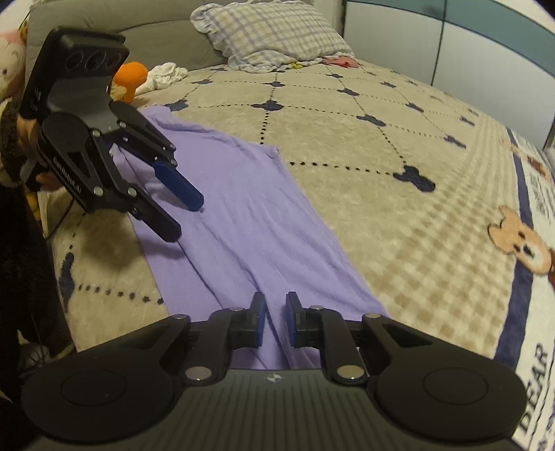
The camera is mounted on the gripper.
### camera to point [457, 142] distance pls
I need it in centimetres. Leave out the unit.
45.5

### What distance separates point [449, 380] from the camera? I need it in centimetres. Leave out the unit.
4.3

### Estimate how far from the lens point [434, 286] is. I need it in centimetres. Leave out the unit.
19.7

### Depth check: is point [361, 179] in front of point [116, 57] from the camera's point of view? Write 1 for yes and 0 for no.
0

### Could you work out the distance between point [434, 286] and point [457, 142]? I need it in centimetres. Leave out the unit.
46.2

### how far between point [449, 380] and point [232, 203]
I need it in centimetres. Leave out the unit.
23.5

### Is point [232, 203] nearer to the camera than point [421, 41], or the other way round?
point [232, 203]

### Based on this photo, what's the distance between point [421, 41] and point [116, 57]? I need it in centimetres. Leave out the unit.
185.8

